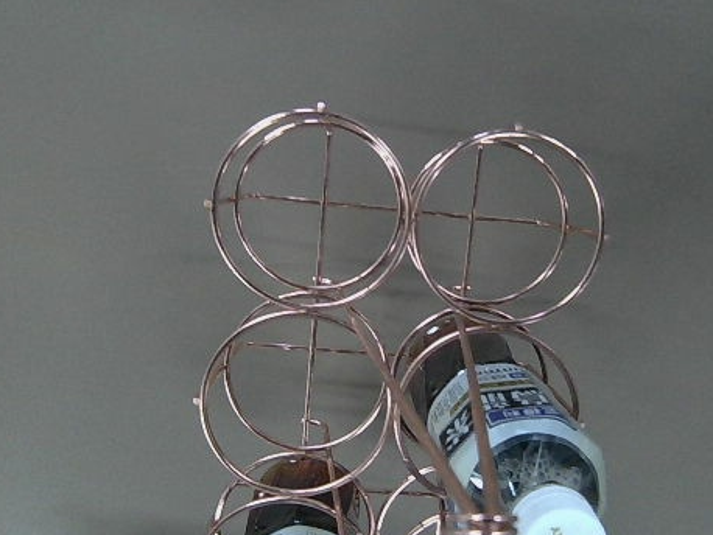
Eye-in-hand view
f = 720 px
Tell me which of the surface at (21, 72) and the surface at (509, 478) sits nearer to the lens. surface at (509, 478)
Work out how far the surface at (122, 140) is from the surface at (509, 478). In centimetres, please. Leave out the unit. 36.7
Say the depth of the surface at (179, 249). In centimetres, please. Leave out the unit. 52.3
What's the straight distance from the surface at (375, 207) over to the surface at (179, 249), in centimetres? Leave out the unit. 14.2
